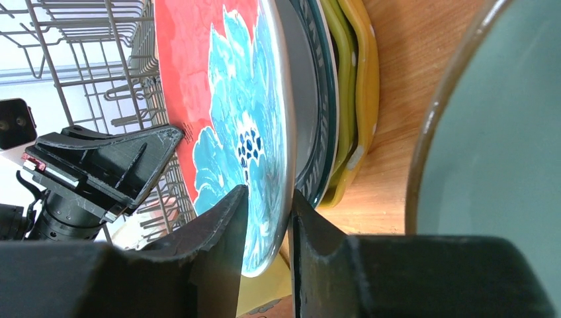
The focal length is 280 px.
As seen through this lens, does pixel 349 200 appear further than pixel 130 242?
No

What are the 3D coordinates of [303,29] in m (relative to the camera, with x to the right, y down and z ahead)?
(0.012, -0.060, 0.133)

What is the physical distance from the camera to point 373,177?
17.4 centimetres

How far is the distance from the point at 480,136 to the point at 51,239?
0.34 meters

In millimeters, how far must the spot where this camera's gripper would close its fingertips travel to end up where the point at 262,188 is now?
4

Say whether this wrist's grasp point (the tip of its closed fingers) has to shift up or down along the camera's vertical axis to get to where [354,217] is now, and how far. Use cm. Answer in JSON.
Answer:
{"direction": "down", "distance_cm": 2.4}

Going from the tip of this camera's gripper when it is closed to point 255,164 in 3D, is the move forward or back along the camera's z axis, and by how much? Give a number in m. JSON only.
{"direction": "forward", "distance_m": 0.022}

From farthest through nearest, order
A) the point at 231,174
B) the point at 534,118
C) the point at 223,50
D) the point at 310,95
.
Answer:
1. the point at 231,174
2. the point at 223,50
3. the point at 310,95
4. the point at 534,118

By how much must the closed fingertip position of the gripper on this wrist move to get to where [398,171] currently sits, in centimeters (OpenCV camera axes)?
(7.3, -1.0, 0.8)

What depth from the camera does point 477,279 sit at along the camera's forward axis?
0.03m

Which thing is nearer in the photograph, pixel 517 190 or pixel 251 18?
pixel 517 190

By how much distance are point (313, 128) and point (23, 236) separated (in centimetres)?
29.7

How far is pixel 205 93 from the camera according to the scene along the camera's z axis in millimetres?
224

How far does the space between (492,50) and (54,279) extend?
0.14 meters

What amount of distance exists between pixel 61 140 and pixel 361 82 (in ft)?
0.85

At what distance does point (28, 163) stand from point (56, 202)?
41 mm

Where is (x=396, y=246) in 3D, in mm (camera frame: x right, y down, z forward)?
(14, 10, 33)

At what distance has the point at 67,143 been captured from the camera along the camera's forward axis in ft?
0.81

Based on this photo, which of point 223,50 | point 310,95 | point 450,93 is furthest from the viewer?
point 223,50

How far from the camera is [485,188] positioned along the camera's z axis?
4.57 inches

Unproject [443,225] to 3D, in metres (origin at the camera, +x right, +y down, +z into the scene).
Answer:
(0.080, 0.033, 0.135)

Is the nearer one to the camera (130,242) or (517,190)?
(517,190)

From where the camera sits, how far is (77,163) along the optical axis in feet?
0.83

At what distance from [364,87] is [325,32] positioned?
0.115 ft

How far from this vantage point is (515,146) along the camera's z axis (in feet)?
0.34

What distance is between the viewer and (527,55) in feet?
0.32

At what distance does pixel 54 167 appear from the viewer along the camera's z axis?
24.1 centimetres
